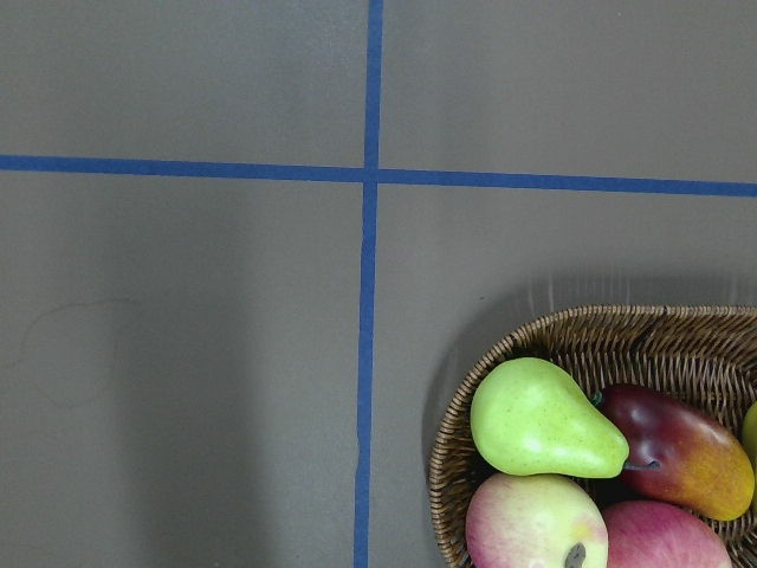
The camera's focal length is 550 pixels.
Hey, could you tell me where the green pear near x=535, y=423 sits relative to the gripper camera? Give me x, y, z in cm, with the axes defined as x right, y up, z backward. [8.8, -8.0, -30.8]
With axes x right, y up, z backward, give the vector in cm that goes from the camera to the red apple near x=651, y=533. [16.0, -14.8, -32.0]
